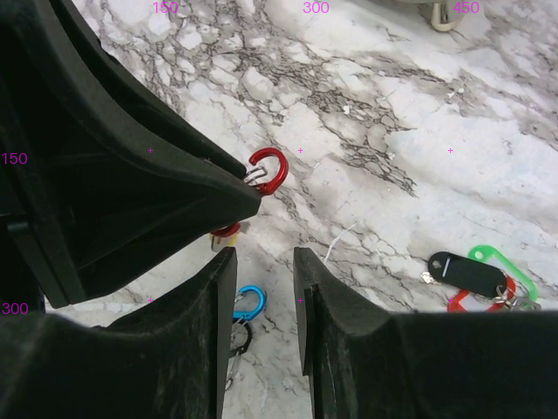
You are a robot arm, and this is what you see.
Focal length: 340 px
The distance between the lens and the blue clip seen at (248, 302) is 9.8 in.
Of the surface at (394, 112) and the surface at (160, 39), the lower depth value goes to the surface at (394, 112).
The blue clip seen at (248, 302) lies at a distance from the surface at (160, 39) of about 10.7 in.
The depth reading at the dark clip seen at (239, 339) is 9.5 in.
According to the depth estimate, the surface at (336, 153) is 10.9 in from the camera.
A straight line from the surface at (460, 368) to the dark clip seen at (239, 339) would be 9.0 in long.
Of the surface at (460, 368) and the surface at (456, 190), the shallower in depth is the surface at (460, 368).
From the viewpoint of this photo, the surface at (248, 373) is 9.2 in away.
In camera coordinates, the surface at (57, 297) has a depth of 4.2 in.
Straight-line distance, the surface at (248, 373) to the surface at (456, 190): 7.9 in.
